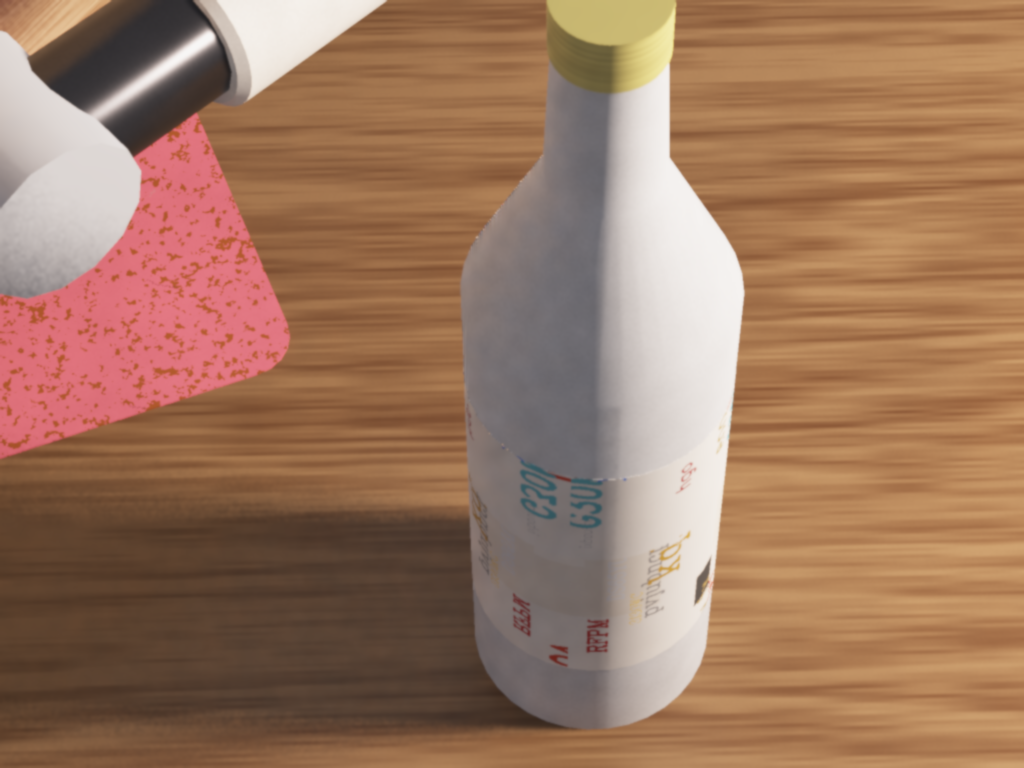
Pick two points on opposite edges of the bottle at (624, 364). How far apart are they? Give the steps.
Real size ≈ 7.4 cm
Endpoints: (463, 364), (735, 364)
Size in pixels = 735 − 463 = 272 px
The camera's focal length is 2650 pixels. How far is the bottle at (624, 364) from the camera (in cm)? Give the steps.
Distance from the camera = focal length × real size / size in pixels = 2650 × 7.4 / 272 = 72.1 cm
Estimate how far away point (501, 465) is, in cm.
73.4
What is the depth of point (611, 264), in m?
0.67
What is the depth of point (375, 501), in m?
0.89
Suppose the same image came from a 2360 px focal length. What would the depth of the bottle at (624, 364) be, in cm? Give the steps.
Distance from the camera = focal length × real size / size in pixels = 2360 × 7.4 / 272 = 64.2 cm
